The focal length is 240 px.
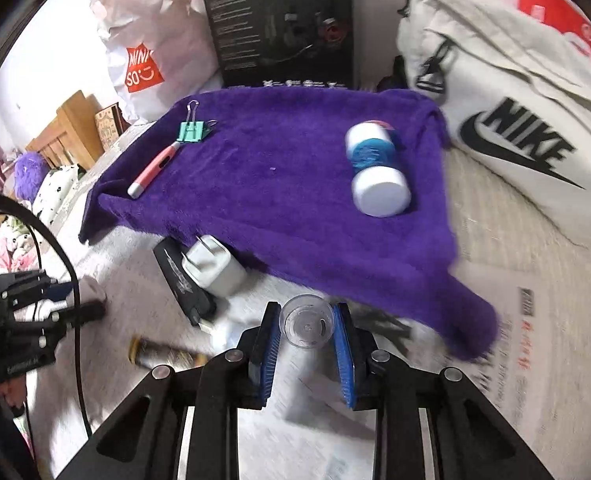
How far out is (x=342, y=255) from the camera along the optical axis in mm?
116

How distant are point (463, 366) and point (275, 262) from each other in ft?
0.427

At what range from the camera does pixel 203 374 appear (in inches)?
2.60

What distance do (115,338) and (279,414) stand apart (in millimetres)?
140

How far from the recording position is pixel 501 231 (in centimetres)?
15.1

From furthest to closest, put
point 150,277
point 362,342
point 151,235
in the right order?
point 151,235
point 150,277
point 362,342

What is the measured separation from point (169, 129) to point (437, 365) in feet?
1.228

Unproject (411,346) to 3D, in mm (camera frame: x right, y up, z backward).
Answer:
(67, -61, -118)

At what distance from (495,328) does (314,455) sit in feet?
0.394

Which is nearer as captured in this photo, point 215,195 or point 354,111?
point 215,195

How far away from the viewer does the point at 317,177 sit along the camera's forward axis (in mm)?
197

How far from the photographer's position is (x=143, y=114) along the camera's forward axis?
33.4 cm

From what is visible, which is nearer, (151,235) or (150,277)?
(150,277)

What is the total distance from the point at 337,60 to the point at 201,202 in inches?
9.94

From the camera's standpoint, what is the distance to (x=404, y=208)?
0.168m

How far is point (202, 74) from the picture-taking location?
304 mm

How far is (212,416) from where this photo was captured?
0.160ft

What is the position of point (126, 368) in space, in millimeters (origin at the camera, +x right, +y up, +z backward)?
(-126, -92, -126)

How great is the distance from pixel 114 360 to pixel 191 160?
210 mm

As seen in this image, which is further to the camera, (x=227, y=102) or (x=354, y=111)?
(x=227, y=102)

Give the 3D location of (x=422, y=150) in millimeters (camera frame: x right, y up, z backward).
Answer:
(108, 78, -176)

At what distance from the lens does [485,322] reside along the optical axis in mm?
91

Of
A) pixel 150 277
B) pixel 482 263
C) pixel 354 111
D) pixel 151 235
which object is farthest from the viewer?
pixel 354 111
